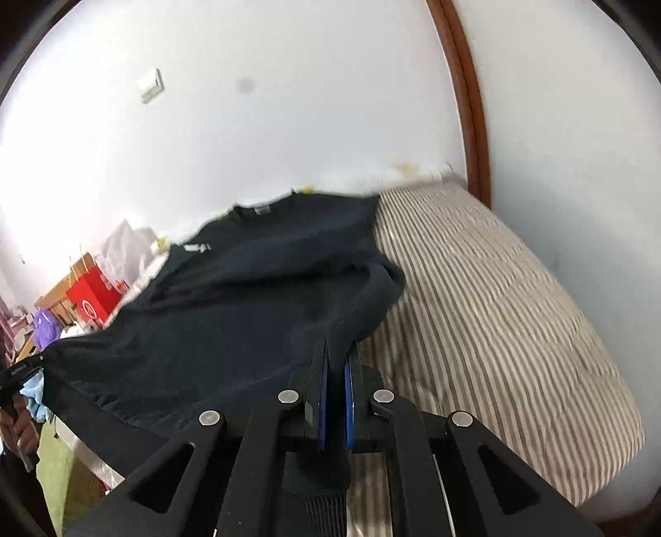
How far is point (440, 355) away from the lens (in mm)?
235

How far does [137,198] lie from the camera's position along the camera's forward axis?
630mm

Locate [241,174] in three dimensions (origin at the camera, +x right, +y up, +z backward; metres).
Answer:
(-0.258, 0.291, -0.619)

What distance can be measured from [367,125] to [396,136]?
81mm

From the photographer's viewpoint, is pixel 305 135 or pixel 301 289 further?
pixel 305 135

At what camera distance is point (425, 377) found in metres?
0.219

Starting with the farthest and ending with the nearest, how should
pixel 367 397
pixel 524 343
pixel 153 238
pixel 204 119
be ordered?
pixel 153 238
pixel 204 119
pixel 524 343
pixel 367 397

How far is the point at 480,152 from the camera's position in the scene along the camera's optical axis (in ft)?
1.731

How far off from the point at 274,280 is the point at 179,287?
0.211 metres

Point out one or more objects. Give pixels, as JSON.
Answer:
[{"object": "folded-in sleeve", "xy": [372, 298]}]

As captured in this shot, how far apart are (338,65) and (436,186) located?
15.54 inches

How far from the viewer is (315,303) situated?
0.319 meters

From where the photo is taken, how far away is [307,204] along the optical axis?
581 mm

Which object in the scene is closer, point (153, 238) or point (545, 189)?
point (545, 189)

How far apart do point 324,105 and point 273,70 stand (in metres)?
0.166

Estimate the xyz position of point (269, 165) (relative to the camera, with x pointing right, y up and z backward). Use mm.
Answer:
(-174, 304, -609)

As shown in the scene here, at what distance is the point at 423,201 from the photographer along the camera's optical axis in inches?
20.43

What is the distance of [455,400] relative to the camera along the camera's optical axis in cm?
19.3
